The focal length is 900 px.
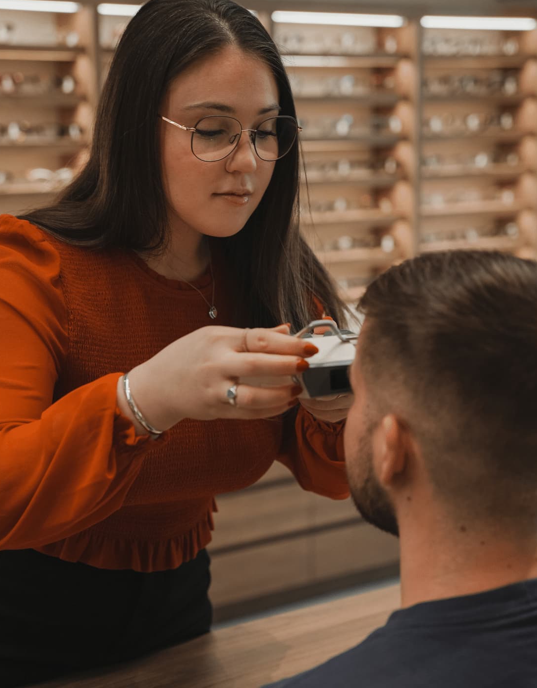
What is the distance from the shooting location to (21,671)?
1.35m

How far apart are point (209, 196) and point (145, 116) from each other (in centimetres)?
15

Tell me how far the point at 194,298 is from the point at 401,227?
140 inches

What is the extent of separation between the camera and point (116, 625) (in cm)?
138

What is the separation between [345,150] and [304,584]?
92.4 inches

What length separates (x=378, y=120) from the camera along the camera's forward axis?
4815 mm

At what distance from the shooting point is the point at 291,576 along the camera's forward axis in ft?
12.7

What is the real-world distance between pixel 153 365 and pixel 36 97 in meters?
3.05

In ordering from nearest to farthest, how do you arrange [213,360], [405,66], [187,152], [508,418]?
[508,418]
[213,360]
[187,152]
[405,66]

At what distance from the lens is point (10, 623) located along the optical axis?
136 centimetres

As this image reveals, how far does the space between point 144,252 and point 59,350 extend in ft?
0.78

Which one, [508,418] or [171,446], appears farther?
[171,446]

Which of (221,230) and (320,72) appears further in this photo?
(320,72)

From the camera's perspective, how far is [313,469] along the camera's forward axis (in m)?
1.47

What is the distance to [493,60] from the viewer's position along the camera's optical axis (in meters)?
5.17

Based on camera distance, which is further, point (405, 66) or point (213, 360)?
point (405, 66)

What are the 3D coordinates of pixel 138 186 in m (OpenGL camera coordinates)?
(-0.20, 0.24, -1.36)

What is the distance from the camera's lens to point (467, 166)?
5127 millimetres

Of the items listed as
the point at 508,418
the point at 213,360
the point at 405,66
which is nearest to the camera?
the point at 508,418

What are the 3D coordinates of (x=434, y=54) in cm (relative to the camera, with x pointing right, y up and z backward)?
(88, 155, -489)

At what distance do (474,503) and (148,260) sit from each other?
0.77 metres

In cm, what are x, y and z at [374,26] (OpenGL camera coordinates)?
(55, 165, -477)

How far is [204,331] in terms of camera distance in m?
1.04
